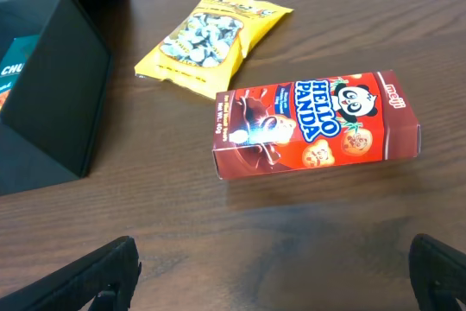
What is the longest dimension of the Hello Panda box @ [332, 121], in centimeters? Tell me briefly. The maximum extent of the Hello Panda box @ [332, 121] is roughly 13.7 cm.
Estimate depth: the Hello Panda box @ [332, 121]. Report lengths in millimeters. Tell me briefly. The range from the camera to the Hello Panda box @ [332, 121] is 191 mm.
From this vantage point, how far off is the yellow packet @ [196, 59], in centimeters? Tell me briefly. The yellow packet @ [196, 59] appears at a camera distance of 27.9 cm.
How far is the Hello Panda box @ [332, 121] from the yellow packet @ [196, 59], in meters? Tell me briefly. distance from the Hello Panda box @ [332, 121] to the yellow packet @ [196, 59] is roughly 0.163 m
